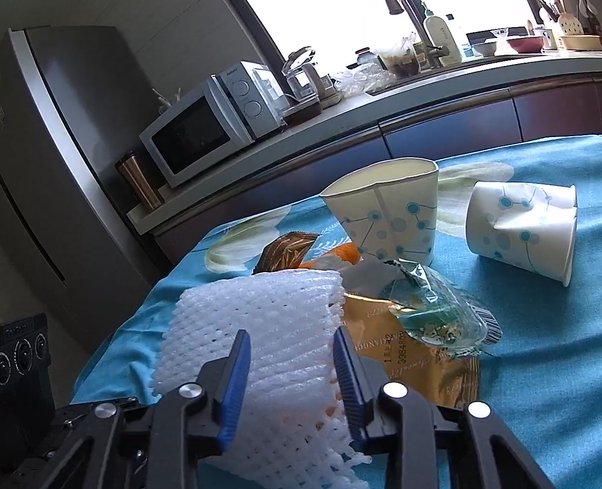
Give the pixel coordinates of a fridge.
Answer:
(30,154)

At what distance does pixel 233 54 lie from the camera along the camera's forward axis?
98.3 cm

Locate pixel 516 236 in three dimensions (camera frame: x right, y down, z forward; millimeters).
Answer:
(126, -7, 134)

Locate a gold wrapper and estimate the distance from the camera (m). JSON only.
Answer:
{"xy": [419, 355], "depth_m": 0.124}

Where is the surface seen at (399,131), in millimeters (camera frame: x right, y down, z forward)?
(211, -244, 559)

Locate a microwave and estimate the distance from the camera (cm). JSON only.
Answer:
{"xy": [203, 130], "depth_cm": 80.7}

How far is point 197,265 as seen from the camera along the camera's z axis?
1.436 ft

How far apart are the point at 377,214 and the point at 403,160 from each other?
0.156ft

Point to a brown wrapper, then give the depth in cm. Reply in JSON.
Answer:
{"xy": [288, 250], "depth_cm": 22.7}

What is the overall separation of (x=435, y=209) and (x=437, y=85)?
480 millimetres

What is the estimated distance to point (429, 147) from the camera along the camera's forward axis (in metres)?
0.56

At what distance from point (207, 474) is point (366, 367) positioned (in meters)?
0.14

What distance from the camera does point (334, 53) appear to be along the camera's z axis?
998 millimetres

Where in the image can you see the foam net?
(269, 317)

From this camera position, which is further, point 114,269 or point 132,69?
point 132,69

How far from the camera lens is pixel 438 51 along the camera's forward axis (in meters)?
0.78

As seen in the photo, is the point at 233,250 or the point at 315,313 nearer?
the point at 315,313

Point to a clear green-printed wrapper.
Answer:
(437, 317)

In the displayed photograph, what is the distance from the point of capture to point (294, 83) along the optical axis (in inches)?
38.87

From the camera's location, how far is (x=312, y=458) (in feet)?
0.32

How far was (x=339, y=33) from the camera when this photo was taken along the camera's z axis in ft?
3.23

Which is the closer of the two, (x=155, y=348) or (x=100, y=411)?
(x=100, y=411)

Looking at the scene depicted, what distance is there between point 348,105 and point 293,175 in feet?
0.84
